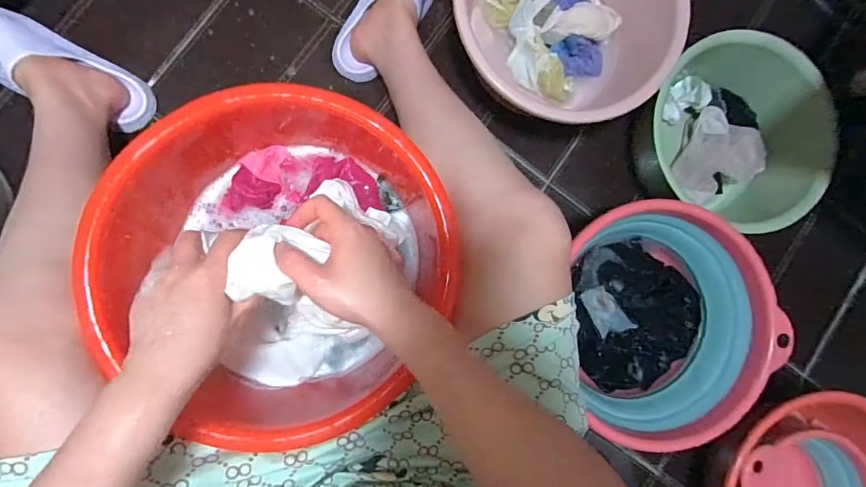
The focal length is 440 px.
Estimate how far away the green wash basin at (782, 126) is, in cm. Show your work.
Opposite edges: (745, 29), (745, 234)
Real size ≈ 33.7 cm
Apparent size = 234 - 29 = 205 px
Depth = focal length · real size / apparent size = 440 · 33.7 / 205 = 72.3 cm
